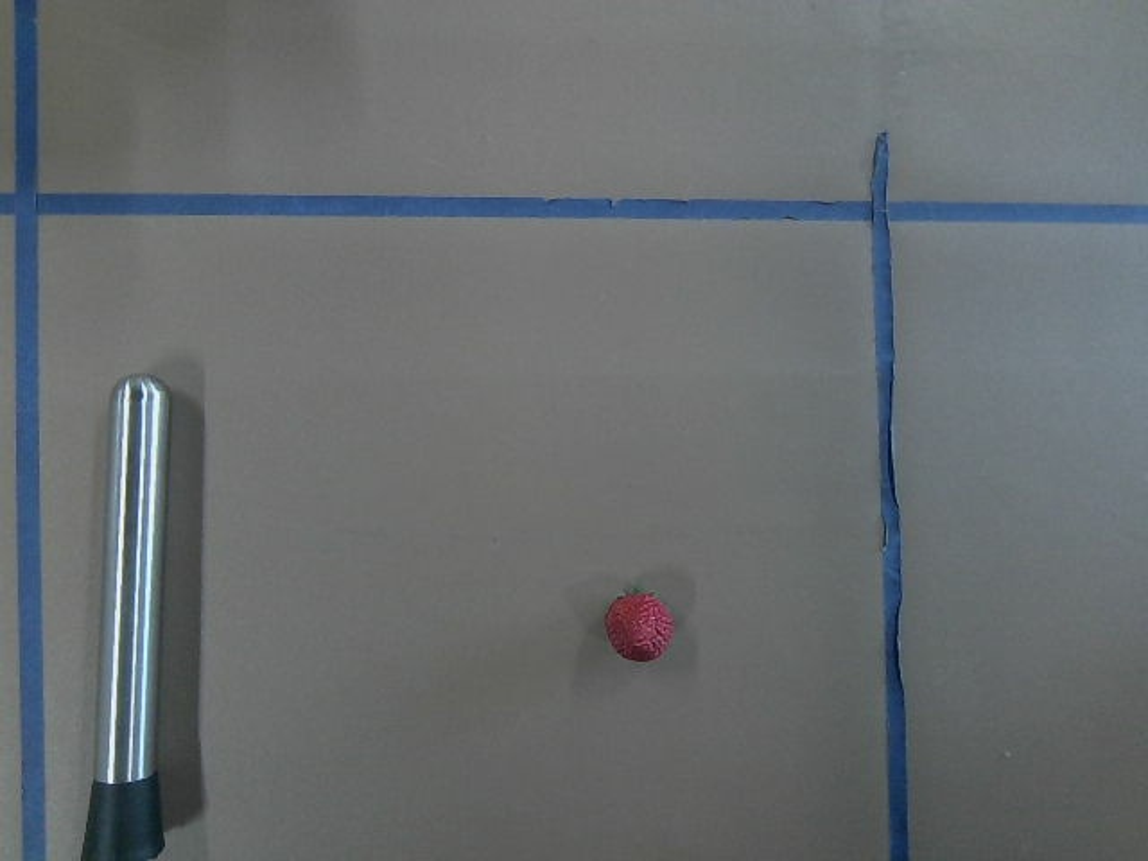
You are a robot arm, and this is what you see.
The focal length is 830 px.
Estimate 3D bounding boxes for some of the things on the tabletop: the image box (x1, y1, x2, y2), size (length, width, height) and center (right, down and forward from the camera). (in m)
1. red strawberry: [604, 592, 674, 662]; [0.028, 0.028, 0.030]; [0.029, 0.088, 0.380] m

